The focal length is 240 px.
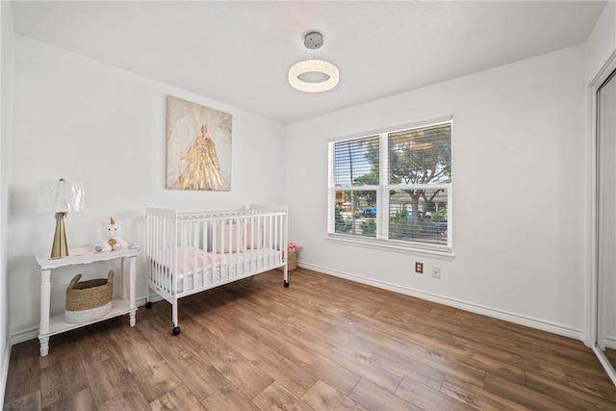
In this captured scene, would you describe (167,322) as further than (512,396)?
Yes

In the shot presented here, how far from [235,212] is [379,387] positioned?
7.22 ft

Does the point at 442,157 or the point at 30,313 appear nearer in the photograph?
the point at 30,313

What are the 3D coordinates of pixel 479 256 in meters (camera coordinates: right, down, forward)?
(1.55, 0.46, 2.18)

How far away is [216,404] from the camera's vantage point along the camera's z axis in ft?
3.95

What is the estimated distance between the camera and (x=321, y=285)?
2844 millimetres

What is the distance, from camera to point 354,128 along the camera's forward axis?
117 inches

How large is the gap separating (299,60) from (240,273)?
1989 mm

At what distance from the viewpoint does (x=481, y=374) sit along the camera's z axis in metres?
1.41

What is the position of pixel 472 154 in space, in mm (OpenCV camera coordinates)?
(1497, -465, 2201)

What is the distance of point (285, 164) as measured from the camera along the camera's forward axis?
377cm

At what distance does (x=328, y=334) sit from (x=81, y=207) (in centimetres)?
198

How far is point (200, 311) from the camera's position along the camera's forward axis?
2188 mm

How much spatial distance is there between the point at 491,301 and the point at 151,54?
352 centimetres

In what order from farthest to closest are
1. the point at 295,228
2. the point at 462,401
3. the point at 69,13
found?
the point at 295,228
the point at 69,13
the point at 462,401

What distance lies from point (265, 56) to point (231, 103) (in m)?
1.14

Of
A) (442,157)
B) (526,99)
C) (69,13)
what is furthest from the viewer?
(442,157)

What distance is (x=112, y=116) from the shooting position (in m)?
2.10

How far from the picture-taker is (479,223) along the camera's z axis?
217 centimetres

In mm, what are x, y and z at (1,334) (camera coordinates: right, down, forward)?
(-1623, 683, 1277)

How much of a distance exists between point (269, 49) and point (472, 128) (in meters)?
1.89

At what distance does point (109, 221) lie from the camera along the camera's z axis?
203cm

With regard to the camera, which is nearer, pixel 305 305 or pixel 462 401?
pixel 462 401
